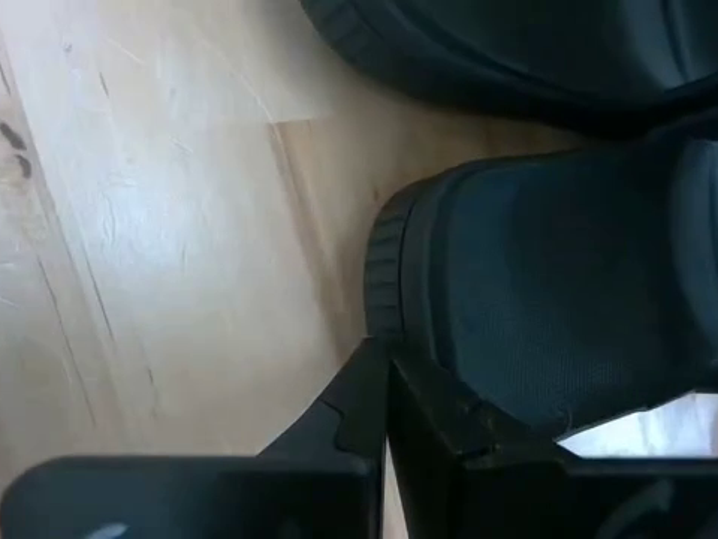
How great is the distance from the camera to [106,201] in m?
0.097

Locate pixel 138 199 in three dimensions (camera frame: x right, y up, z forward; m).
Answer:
(-0.047, 0.015, 0.101)

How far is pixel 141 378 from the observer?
9.7 cm

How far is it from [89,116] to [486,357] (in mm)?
104

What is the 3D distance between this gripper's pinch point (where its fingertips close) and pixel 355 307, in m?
0.023

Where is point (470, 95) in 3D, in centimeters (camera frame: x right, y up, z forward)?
(3.2, 5.1, 14.3)

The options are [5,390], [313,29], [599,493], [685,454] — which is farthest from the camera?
[685,454]

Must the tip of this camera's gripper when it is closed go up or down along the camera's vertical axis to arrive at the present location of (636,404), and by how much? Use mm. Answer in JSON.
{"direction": "down", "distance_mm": 21}

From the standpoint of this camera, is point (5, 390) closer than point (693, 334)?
Yes

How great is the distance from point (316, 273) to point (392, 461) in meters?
0.050

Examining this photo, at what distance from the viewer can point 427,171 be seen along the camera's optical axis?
0.150 meters

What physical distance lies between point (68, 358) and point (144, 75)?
6.1 centimetres

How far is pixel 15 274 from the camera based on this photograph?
0.087 metres

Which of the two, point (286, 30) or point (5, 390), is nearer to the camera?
point (5, 390)

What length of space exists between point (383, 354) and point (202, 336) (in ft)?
0.132

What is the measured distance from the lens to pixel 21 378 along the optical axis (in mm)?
86

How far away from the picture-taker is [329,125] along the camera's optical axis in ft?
0.428

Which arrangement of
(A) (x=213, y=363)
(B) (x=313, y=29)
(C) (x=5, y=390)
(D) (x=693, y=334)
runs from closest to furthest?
1. (C) (x=5, y=390)
2. (A) (x=213, y=363)
3. (B) (x=313, y=29)
4. (D) (x=693, y=334)

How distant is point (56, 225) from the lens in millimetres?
91

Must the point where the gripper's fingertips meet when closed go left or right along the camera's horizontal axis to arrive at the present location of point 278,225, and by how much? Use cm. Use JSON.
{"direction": "left", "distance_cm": 2.5}

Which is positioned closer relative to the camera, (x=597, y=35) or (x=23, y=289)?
(x=23, y=289)

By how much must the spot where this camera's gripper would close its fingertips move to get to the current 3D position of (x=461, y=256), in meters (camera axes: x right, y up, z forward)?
(0.019, 0.022, 0.009)

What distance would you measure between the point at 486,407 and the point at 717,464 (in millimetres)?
37

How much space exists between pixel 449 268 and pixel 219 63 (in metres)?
0.073

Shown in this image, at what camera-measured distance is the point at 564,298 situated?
136 millimetres

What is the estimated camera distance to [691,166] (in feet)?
0.525

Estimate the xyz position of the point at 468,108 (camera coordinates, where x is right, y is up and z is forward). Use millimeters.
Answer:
(35, 51, 157)
